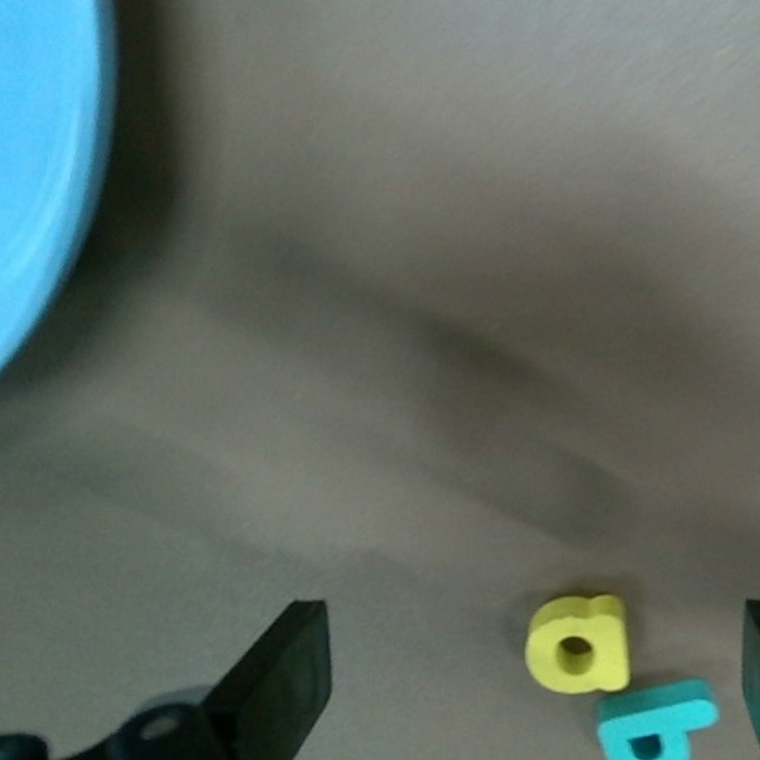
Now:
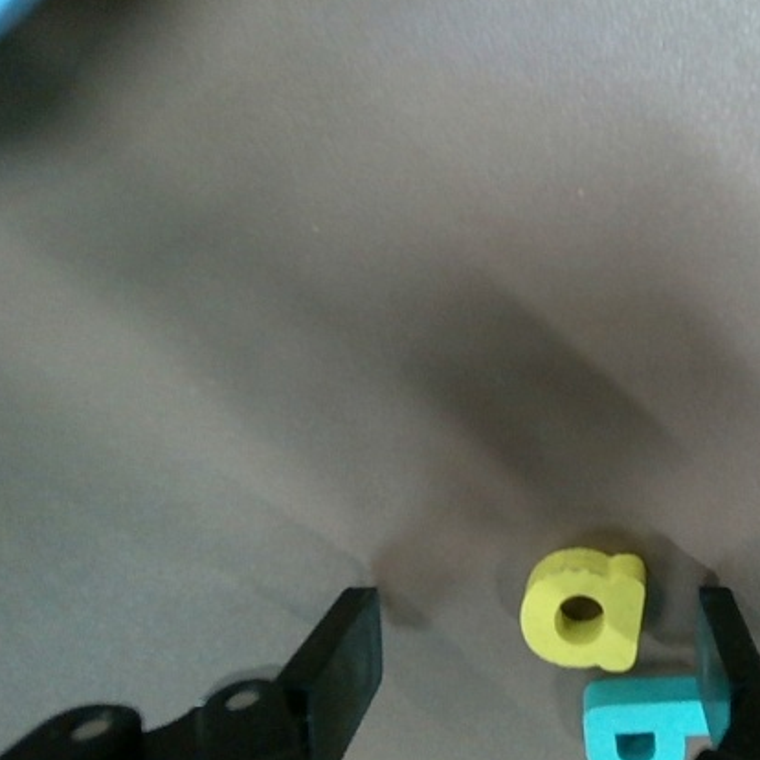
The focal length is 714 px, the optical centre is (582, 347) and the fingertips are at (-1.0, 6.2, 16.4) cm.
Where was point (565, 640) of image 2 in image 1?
[567, 672]
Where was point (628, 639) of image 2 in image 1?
[617, 665]
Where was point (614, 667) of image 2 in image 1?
[613, 687]
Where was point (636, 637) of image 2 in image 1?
[624, 662]
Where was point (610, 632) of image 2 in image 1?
[602, 661]
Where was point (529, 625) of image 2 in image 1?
[534, 663]
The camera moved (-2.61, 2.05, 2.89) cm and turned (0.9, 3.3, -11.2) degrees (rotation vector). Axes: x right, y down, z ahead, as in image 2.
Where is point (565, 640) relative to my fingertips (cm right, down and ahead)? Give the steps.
Match in image 1: (567, 672)
Lens distortion: small
Corrected for the turn = (567, 672) rotated by (-0.9, -3.3, 11.2) degrees = (461, 674)
Disparity in x = 461 - 565 = -104 px
Pixels from centre = 461 - 582 = -121 px
Depth = (focal length * move right - pixels from centre * move ahead) / disparity = (714 * (-2.61) - (-121) * 2.89) / (-104) = (-1863.54 - (-349.69)) / (-104) = -1513.85 / (-104) = 14.6 cm
Right of the camera = (x - centre x) * depth / focal length = (565 - 582) * 14.6 / 714 = -0.3 cm
Down from the camera = (y - centre y) * depth / focal length = (640 - 347) * 14.6 / 714 = 6.0 cm
From the fingertips = (right, down, depth) - fingertips = (-0.3, 6.0, 14.6) - (-1.0, 6.2, 16.4) = (0.7, -0.2, -1.8) cm
Between the fingers? yes
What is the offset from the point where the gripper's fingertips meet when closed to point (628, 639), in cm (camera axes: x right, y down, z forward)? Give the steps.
Match in image 1: (617, 665)
Lens distortion: small
Corrected for the turn = (617, 665) rotated by (-0.9, -3.3, 11.2) degrees = (512, 676)
Disparity in x = 512 - 628 = -116 px
Pixels from centre = 512 - 582 = -70 px
Depth = (focal length * move right - pixels from centre * move ahead) / disparity = (714 * (-2.61) - (-70) * 2.89) / (-116) = (-1863.54 - (-202.3)) / (-116) = -1661.24 / (-116) = 14.3 cm
Right of the camera = (x - centre x) * depth / focal length = (628 - 582) * 14.3 / 714 = 0.9 cm
Down from the camera = (y - centre y) * depth / focal length = (639 - 347) * 14.3 / 714 = 5.8 cm
From the fingertips = (right, down, depth) - fingertips = (0.9, 5.8, 14.3) - (-1.0, 6.2, 16.4) = (1.9, -0.4, -2.1) cm
Between the fingers? yes
